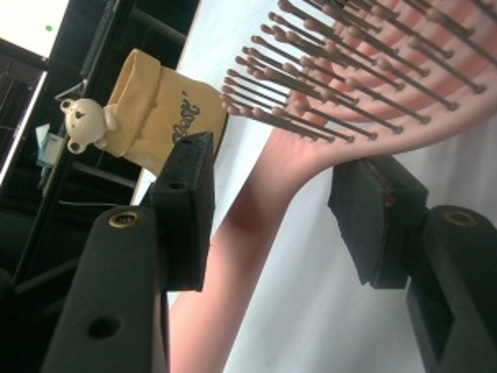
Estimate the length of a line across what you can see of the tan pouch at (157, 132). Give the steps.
Real span ≈ 7.2 cm
Endpoints: (142, 166), (184, 75)
Span in pixels = √((184 - 142)² + (166 - 75)²) = 100 px
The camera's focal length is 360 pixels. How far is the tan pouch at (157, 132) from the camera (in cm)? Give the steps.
Distance = focal length · real span / span in pixels = 360 · 7.2 / 100 = 25.9 cm
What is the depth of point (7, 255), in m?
1.41
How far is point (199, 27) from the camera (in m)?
0.44
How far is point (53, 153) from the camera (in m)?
1.18
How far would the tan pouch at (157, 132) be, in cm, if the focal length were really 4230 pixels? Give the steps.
Distance = focal length · real span / span in pixels = 4230 · 7.2 / 100 = 304.6 cm
